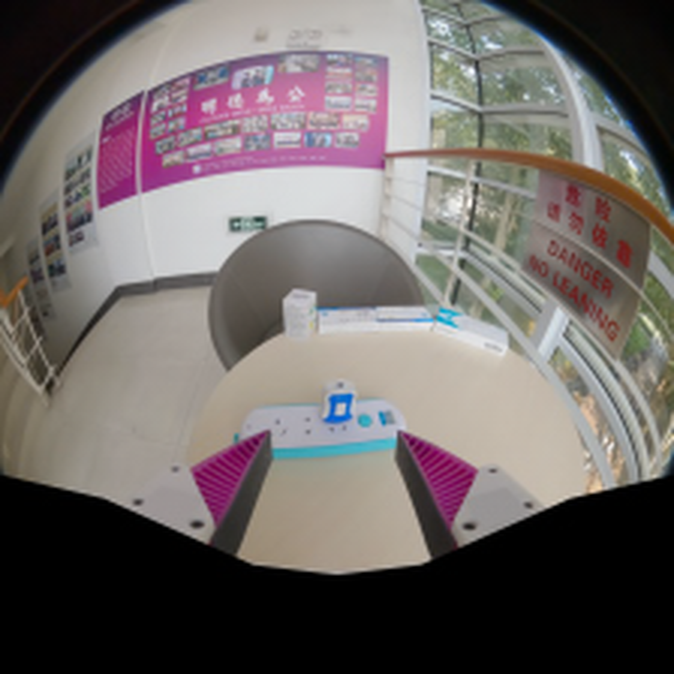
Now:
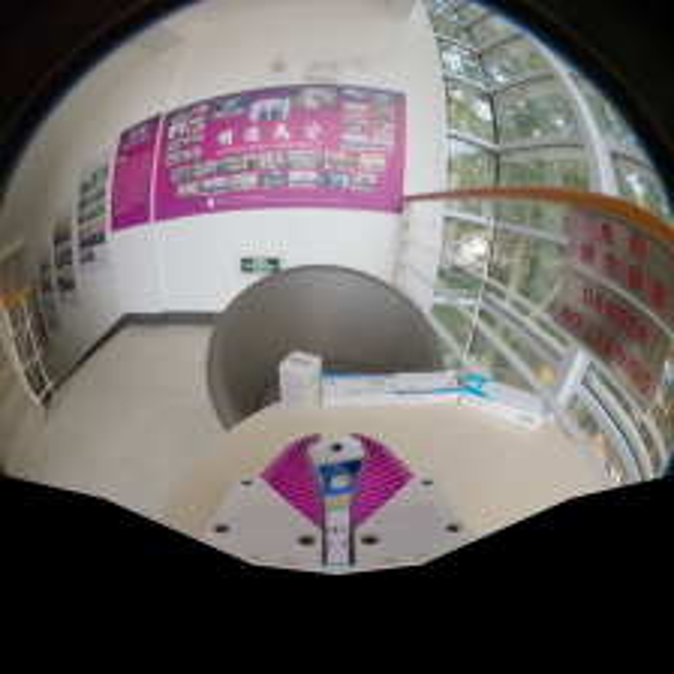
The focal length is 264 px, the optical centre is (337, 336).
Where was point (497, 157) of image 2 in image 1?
[481, 118]
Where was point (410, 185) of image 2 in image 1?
[393, 142]
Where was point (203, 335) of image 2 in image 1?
[196, 296]
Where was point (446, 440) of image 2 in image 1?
[421, 358]
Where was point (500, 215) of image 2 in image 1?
[485, 172]
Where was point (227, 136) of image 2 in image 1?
[210, 105]
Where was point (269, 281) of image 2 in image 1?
[260, 238]
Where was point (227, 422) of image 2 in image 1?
[229, 364]
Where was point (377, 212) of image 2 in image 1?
[361, 168]
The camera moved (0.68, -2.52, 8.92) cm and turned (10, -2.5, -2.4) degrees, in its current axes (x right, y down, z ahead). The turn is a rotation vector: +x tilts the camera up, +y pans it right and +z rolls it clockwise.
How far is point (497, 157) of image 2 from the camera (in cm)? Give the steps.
Match in image 1: (481, 118)
Lens distortion: too large to triangulate
Depth ≈ 173.6 cm
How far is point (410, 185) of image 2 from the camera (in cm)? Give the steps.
Match in image 1: (393, 142)
Lens distortion: too large to triangulate
Depth ≈ 183.6 cm
